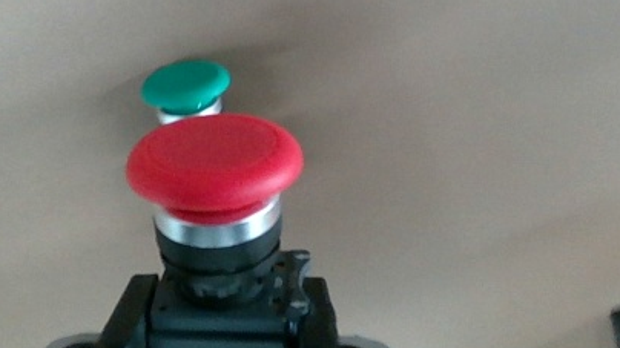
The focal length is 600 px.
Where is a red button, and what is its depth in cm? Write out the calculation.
Location: (211, 170)
Edges: (126, 168), (301, 168)
Size in pixels = 301 - 126 = 175 px
Real size ≈ 3.8 cm
Depth = focal length · real size / size in pixels = 600 · 3.8 / 175 = 13.0 cm
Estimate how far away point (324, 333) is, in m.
0.128
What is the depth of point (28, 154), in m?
0.286
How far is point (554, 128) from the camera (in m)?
0.295
